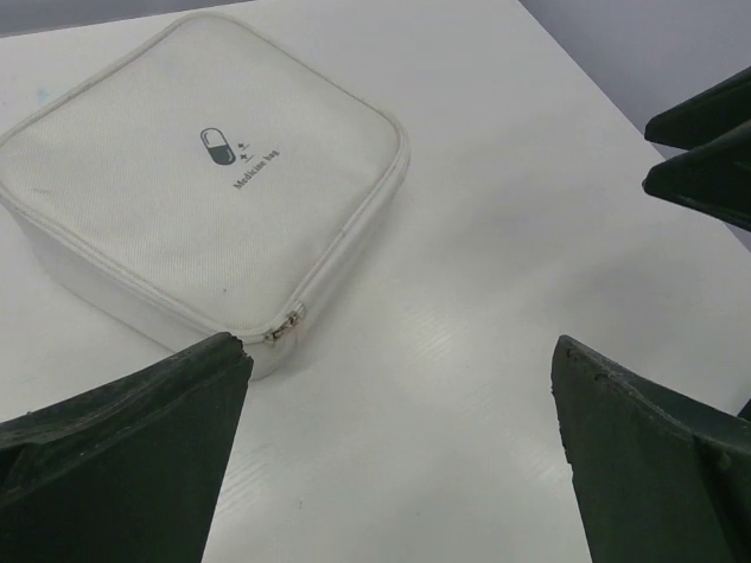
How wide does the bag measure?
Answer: Roughly 9.5 inches.
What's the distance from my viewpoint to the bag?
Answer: I'd say 14.6 inches.
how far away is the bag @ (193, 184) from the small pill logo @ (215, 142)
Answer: Looks like 1.7 inches.
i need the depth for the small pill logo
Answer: Looks like 15.5 inches.
